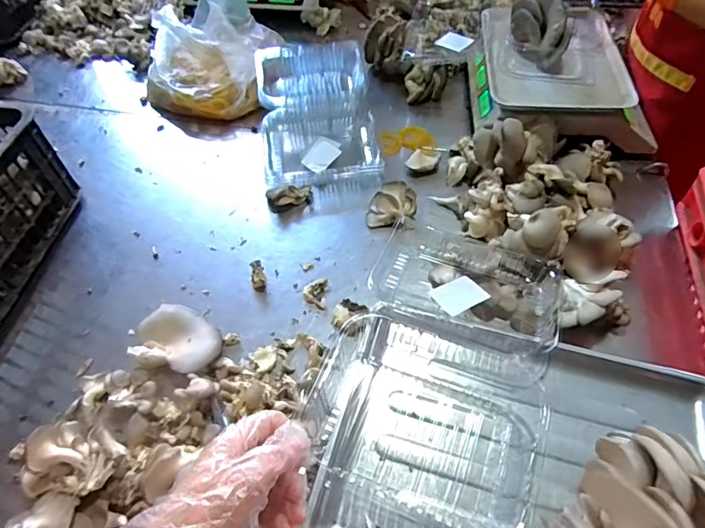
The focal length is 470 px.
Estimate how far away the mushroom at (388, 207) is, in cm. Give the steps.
Edges: (368, 205), (417, 205)
Physical size: about 7.5 cm
Size in the image = 417 - 368 = 49 px
Depth = focal length * physical size / size in the image = 470 * 7.5 / 49 = 71.9 cm
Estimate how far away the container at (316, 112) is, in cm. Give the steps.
Edges: (330, 42), (330, 195)
Physical size: about 26.9 cm
Size in the image = 195 - 42 = 153 px
Depth = focal length * physical size / size in the image = 470 * 26.9 / 153 = 82.6 cm
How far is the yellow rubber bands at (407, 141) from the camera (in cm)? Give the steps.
Edges: (380, 146), (431, 135)
Physical size: about 9.4 cm
Size in the image = sqrt((431 - 380)^2 + (146 - 135)^2) = 52 px
Depth = focal length * physical size / size in the image = 470 * 9.4 / 52 = 85.0 cm
